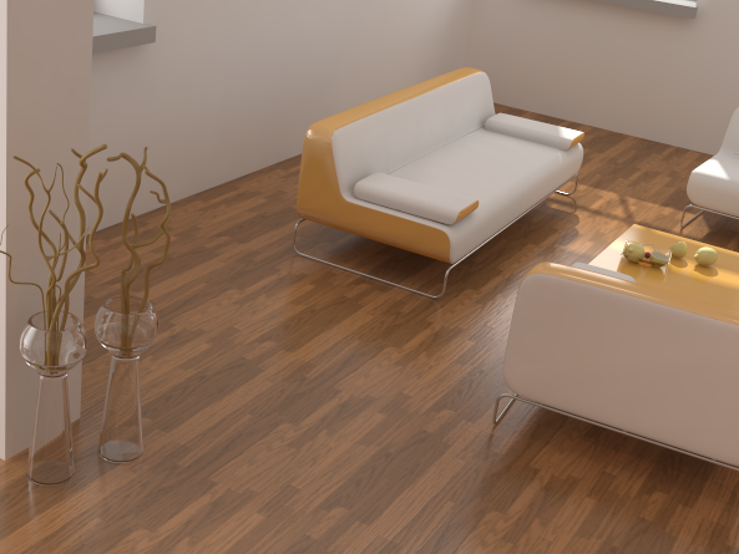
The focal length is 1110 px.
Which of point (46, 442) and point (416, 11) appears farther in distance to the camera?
point (416, 11)

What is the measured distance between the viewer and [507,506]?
3.68m

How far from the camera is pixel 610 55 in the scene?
8.22 m

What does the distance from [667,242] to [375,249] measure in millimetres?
1504

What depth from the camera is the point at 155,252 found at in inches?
205

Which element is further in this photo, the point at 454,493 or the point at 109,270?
the point at 109,270

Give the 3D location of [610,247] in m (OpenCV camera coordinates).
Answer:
(1.19, -0.15, 5.61)

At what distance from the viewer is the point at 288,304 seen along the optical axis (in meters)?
4.87

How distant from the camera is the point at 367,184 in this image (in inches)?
204

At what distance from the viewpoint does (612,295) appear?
3.75m

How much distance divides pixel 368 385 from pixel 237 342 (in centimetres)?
58

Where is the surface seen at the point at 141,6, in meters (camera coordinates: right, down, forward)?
(-1.08, -1.29, 5.16)

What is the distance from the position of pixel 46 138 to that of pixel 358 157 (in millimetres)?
2277

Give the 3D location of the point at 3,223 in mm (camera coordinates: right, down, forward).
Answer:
(-1081, -157, 3193)

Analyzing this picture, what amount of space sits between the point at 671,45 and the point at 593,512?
5.11m

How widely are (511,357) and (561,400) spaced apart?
224mm

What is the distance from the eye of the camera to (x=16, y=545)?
10.3 feet

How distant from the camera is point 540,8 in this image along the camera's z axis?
836cm

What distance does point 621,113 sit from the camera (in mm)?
8302

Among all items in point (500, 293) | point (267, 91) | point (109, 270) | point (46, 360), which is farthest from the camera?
point (267, 91)

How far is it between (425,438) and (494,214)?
1732 millimetres

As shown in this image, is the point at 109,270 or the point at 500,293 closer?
the point at 109,270

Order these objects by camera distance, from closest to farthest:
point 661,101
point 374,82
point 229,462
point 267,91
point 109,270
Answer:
point 229,462 < point 109,270 < point 267,91 < point 374,82 < point 661,101
